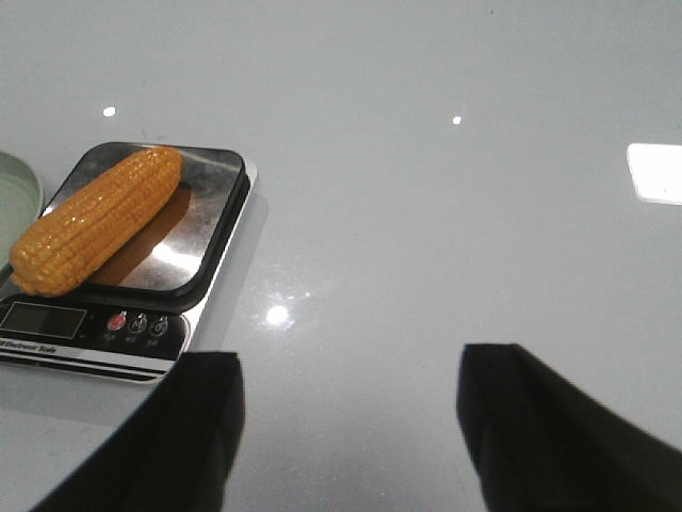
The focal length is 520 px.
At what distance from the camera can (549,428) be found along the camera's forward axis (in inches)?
3.39

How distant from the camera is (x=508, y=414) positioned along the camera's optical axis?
0.296ft

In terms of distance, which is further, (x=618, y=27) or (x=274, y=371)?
(x=618, y=27)

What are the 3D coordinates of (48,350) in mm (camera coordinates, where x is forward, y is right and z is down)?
(330, -180, 67)

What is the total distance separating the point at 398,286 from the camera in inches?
14.61

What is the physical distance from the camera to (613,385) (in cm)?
31.5

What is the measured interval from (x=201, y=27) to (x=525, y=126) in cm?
39.9

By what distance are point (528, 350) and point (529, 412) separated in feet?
0.845

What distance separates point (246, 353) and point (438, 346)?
125 mm

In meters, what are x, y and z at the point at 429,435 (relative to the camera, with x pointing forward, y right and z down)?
(0.304, 0.053, 0.110)

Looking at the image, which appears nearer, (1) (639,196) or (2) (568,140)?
(1) (639,196)

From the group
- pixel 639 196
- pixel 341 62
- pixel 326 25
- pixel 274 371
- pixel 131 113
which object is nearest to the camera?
pixel 274 371

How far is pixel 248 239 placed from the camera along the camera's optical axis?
40.8cm

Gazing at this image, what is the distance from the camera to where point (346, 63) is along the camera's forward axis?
1.841 feet

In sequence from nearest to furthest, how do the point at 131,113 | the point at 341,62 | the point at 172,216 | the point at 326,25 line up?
1. the point at 172,216
2. the point at 131,113
3. the point at 341,62
4. the point at 326,25

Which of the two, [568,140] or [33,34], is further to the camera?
[33,34]

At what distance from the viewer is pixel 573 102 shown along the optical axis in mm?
491

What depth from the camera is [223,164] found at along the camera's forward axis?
409 mm

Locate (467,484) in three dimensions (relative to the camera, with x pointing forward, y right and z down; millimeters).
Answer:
(285, 70, 130)

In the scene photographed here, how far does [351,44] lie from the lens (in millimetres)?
585

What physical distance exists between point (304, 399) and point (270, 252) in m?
0.121

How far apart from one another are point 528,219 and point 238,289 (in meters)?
0.225
